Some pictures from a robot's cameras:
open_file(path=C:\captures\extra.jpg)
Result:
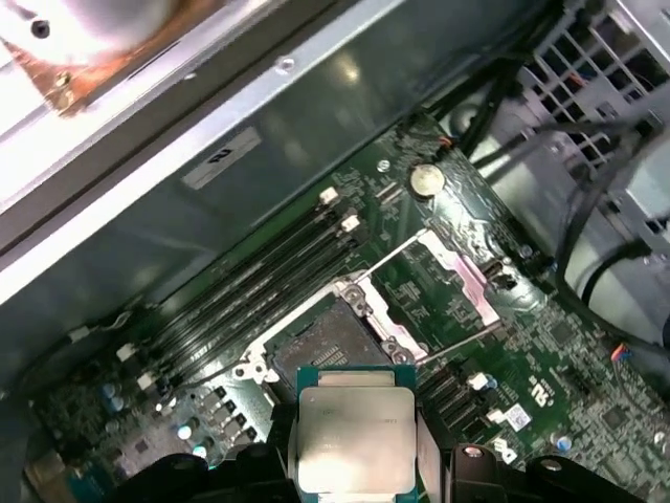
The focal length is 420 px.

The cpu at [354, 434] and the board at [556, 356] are 16 cm apart.
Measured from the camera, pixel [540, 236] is 27 cm away.
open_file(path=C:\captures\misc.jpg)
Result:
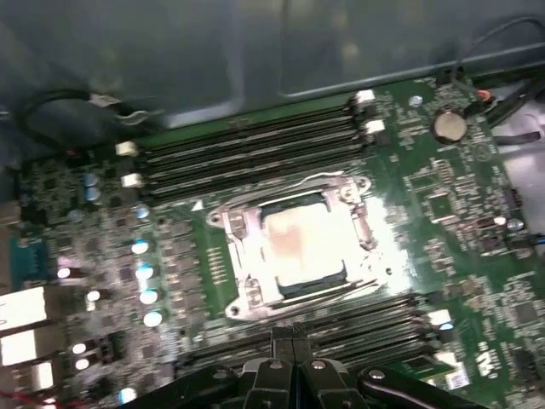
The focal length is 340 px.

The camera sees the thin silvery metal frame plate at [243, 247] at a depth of 20 cm.
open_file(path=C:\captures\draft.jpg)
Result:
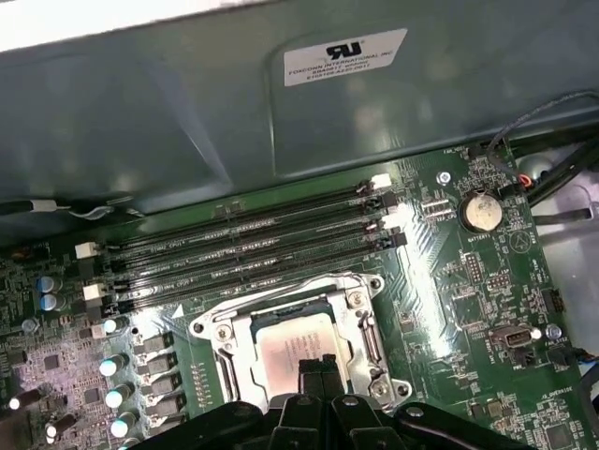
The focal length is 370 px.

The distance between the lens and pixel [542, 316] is 20 cm.
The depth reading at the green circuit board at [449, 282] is 20 cm.
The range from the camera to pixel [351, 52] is 9 cm.
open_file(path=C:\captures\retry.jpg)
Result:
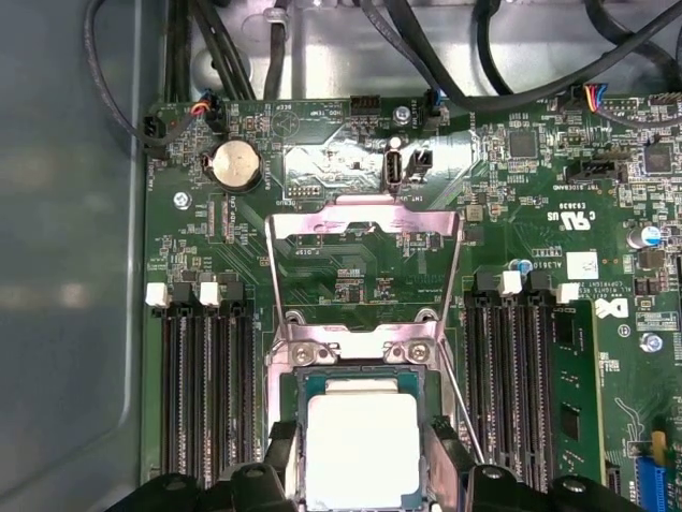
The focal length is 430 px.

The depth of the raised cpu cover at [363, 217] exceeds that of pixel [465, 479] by 7 cm.
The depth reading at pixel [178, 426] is 17 cm.
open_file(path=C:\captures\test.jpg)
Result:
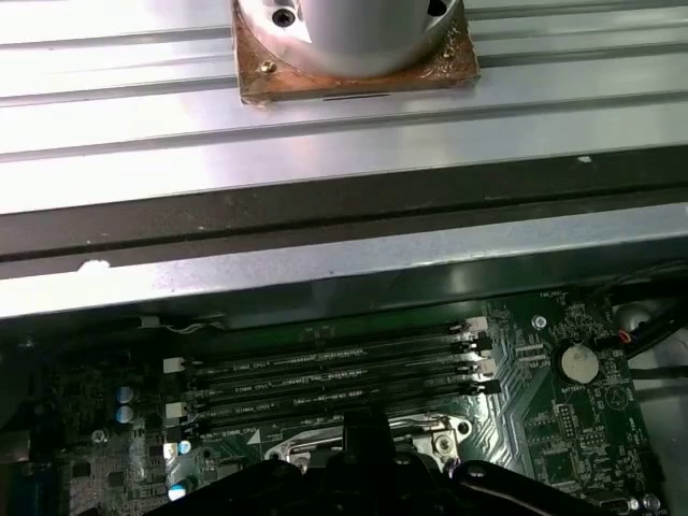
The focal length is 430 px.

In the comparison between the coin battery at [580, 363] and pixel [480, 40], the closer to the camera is the coin battery at [580, 363].
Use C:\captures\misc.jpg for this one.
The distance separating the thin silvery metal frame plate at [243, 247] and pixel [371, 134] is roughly 10 cm.
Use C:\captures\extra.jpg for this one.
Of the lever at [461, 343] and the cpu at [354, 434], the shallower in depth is the cpu.
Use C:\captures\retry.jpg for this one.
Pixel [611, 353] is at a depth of 17 cm.
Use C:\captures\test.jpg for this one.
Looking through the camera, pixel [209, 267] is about 8 cm away.
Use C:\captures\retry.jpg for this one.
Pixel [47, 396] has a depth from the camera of 12 cm.
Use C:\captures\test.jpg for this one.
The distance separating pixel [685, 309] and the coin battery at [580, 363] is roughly 8 cm.
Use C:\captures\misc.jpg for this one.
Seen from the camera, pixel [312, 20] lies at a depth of 15 cm.
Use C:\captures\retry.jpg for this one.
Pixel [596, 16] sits 18 cm from the camera.
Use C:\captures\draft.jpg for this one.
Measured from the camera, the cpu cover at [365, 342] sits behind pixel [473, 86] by 5 cm.
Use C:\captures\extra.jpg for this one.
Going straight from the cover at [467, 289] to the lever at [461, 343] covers 3 cm.
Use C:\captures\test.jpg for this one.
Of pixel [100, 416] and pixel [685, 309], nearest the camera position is pixel [100, 416].
